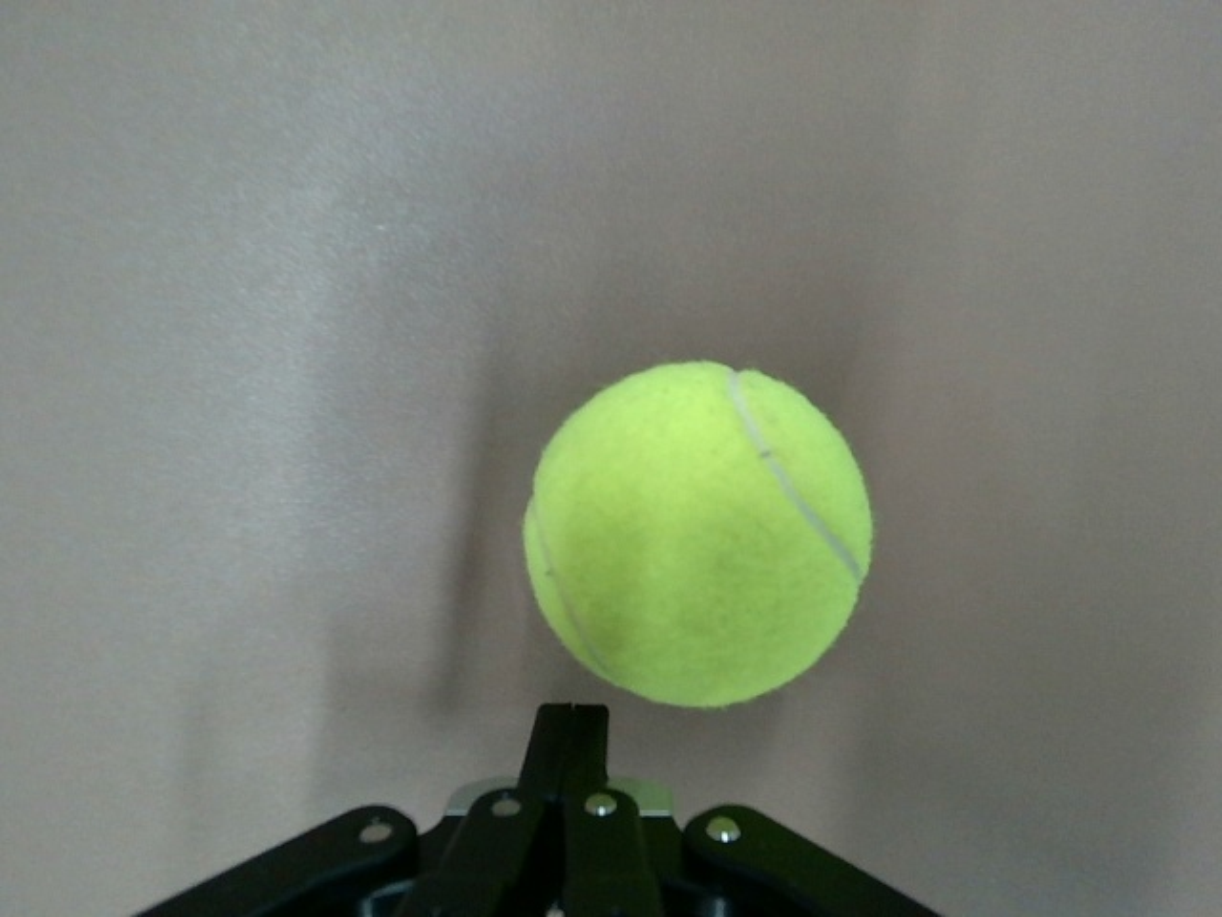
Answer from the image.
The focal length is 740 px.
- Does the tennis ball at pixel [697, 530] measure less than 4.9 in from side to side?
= Yes
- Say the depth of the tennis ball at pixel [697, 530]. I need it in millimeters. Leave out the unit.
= 114
